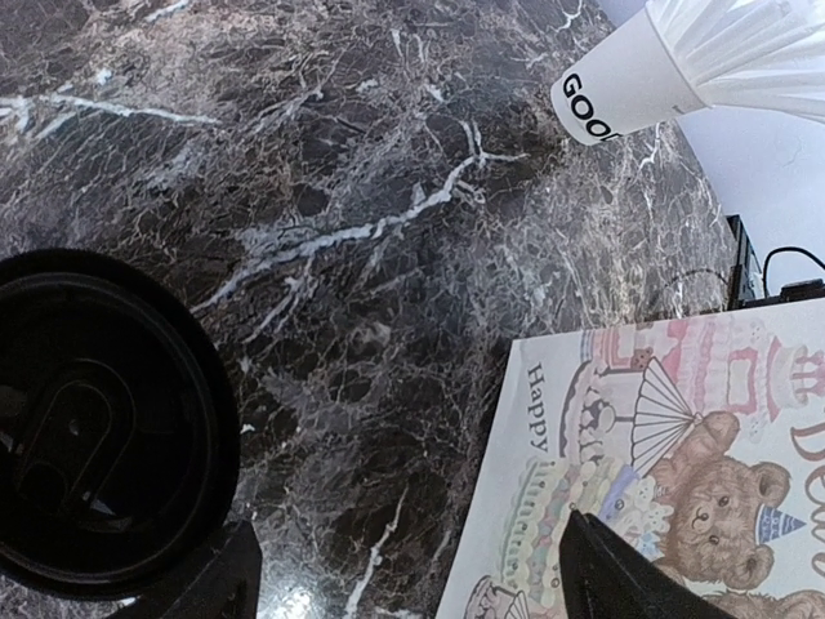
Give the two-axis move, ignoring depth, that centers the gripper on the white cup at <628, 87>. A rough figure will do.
Right: 15 centimetres; up: 13 centimetres
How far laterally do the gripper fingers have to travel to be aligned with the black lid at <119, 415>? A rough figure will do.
Left: 8 centimetres
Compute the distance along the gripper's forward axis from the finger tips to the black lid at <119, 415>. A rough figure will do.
2 centimetres
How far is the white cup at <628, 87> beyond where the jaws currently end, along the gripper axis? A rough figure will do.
23 centimetres
